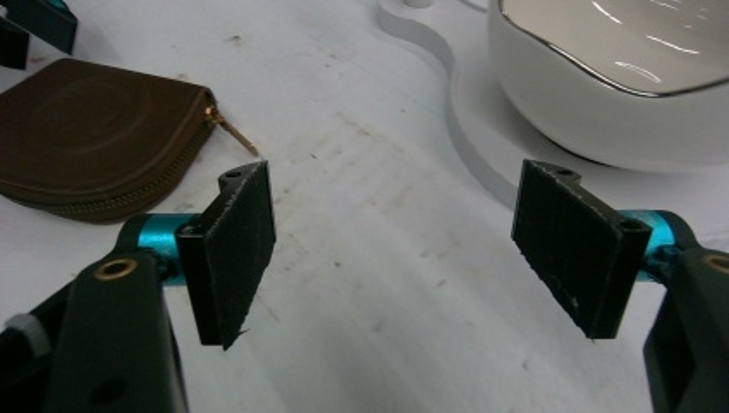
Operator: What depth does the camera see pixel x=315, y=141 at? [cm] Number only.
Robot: 20.4
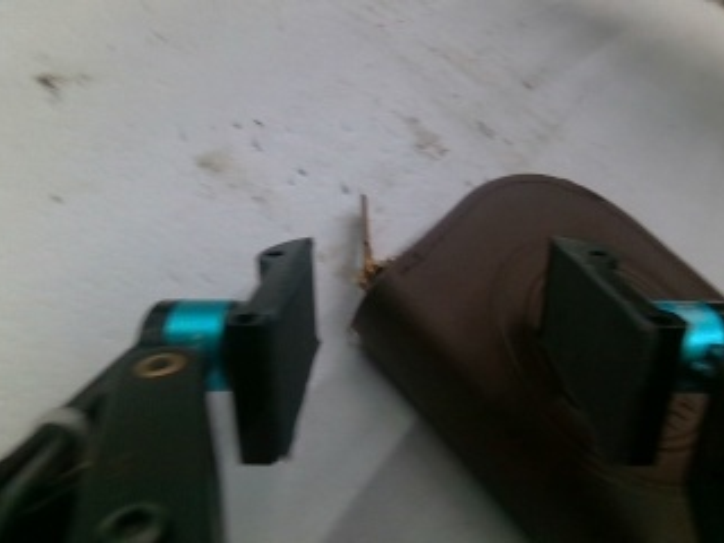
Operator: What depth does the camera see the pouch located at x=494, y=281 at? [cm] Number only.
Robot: 11.1
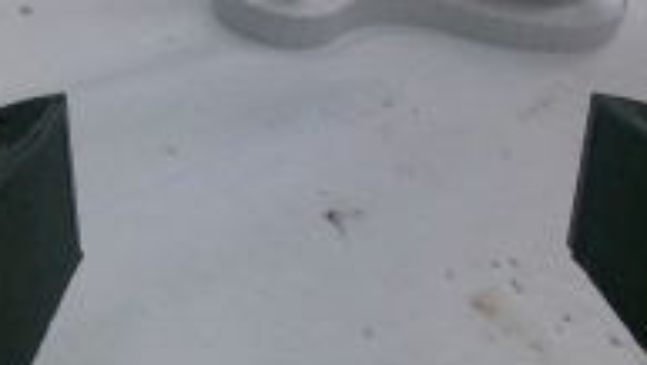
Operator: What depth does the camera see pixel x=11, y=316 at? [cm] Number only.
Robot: 8.2
